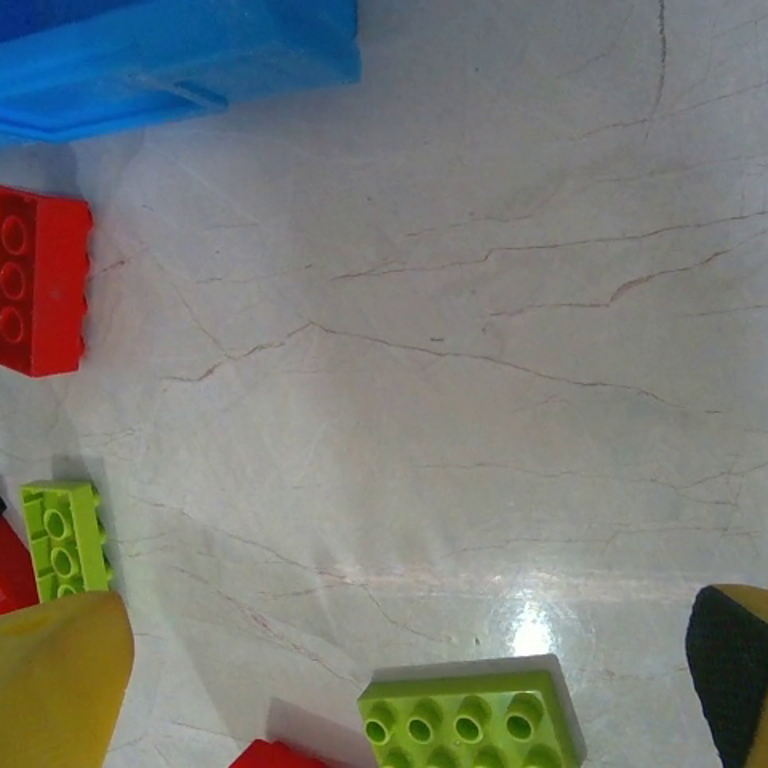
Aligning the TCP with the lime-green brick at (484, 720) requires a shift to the right.
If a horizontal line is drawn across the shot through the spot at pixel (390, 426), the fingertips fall below it.
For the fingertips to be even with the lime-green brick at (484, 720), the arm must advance 5.3 cm.
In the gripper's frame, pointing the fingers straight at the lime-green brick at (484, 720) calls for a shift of 2.3 cm to the right and 9.6 cm down.
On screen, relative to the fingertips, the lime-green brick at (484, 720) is lower.
